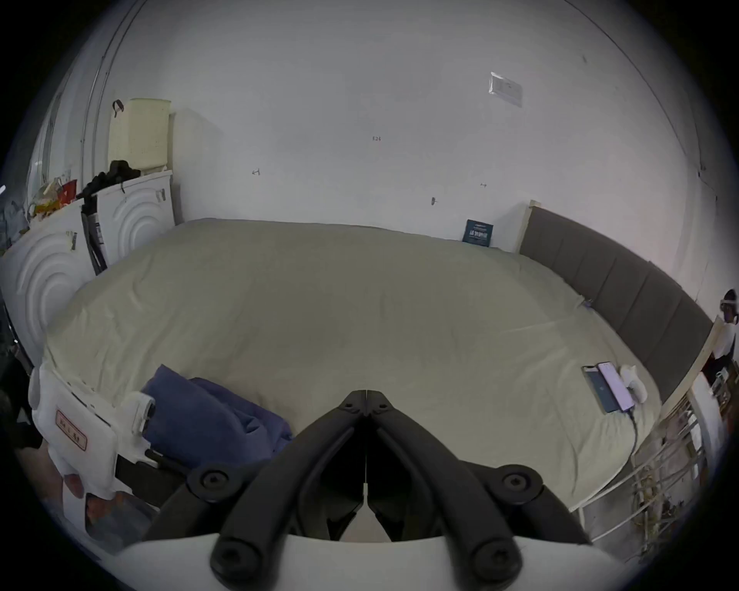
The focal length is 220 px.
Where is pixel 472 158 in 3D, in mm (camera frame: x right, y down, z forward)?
(544, -724, 924)

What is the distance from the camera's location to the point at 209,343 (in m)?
0.318

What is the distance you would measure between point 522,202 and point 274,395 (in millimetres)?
1450

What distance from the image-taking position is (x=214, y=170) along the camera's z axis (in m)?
0.939

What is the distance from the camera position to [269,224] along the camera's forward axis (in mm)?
989

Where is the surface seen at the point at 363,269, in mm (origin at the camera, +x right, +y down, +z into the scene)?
(-18, -77, 622)

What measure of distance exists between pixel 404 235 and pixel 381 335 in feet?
2.386

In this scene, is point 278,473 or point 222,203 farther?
point 222,203

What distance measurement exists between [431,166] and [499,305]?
0.816 metres

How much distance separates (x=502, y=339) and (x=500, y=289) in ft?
0.860

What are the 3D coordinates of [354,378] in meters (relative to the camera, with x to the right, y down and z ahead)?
(-0.023, 0.124, 0.314)

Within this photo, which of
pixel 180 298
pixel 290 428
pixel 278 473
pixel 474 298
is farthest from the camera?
pixel 474 298

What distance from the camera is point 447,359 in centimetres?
36.2

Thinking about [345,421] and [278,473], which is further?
[345,421]

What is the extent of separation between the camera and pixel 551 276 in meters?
0.743

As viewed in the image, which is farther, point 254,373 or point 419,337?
point 419,337

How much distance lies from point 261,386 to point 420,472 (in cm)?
29.4

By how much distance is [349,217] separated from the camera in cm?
111.8

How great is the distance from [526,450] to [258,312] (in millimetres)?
532

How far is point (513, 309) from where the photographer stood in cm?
51.8

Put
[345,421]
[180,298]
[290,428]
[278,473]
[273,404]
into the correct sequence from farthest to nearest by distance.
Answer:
1. [180,298]
2. [273,404]
3. [290,428]
4. [345,421]
5. [278,473]

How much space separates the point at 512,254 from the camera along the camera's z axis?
101.8 cm

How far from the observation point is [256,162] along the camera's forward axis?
942mm
